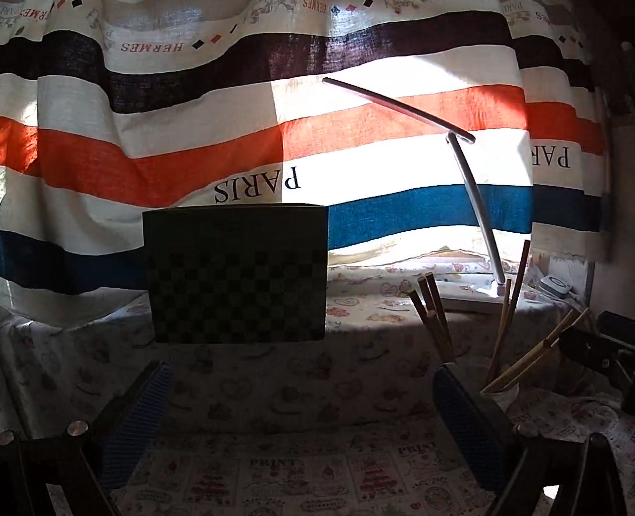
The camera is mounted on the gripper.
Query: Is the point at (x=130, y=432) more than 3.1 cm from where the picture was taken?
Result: Yes
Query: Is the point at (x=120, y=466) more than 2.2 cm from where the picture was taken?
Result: Yes
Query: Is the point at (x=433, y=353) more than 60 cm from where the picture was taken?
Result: No
